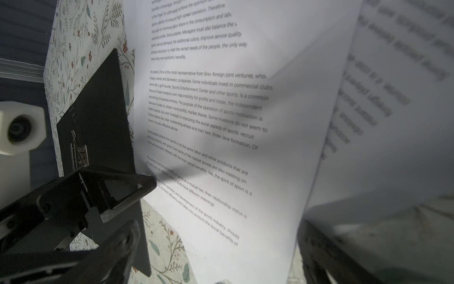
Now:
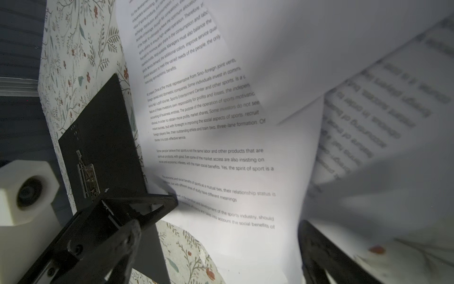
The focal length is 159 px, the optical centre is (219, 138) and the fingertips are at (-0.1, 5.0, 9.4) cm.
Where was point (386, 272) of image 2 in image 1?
[373, 231]
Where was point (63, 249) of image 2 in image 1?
[31, 203]
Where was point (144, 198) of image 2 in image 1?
[123, 175]
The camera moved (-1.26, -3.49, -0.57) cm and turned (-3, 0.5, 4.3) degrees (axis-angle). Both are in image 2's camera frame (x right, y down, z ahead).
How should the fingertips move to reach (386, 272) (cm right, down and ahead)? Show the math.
Match in image 1: (373, 231)
Lens distortion: small
With the camera's turn undone = (373, 231) rotated by (3, -0.5, -4.3) degrees = (372, 208)
Parallax in y = 208 − 272 = -64 px
Pixels from centre = 208 − 138 = 70 px
Depth = (focal length × move down − pixels from centre × move ahead) / parallax = (159 × (-3.49) − 70 × (-0.57)) / (-64) = (-554.91 − (-39.9)) / (-64) = -515.01 / (-64) = 8.0 cm
Right of the camera ≈ 8.4 cm
Down from the camera ≈ 6.3 cm
From the fingertips = (right, down, depth) − fingertips = (8.4, 6.3, 8.0) − (-0.1, 5.0, 9.4) = (8.5, 1.3, -1.4) cm
Is that point where the fingertips would close? no
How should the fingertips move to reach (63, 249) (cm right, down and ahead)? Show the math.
Match in image 1: (31, 203)
Lens distortion: small
With the camera's turn undone = (31, 203) rotated by (3, -0.5, -4.3) degrees = (37, 208)
Parallax in y = 208 − 249 = -41 px
Pixels from centre = 208 − 138 = 70 px
Depth = (focal length × move down − pixels from centre × move ahead) / parallax = (159 × (-3.49) − 70 × (-0.57)) / (-41) = (-554.91 − (-39.9)) / (-41) = -515.01 / (-41) = 12.6 cm
Right of the camera ≈ -12.3 cm
Down from the camera ≈ 8.3 cm
From the fingertips = (right, down, depth) − fingertips = (-12.3, 8.3, 12.6) − (-0.1, 5.0, 9.4) = (-12.2, 3.3, 3.2) cm
Is that point where the fingertips would close? no
